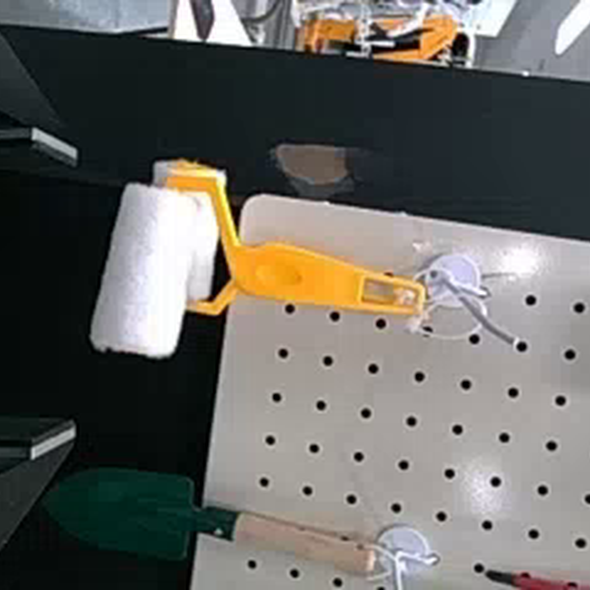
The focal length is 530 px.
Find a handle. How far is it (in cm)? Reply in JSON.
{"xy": [318, 546], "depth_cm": 32.7}
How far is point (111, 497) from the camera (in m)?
0.35
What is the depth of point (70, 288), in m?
0.37
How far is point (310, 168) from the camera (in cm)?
35.1
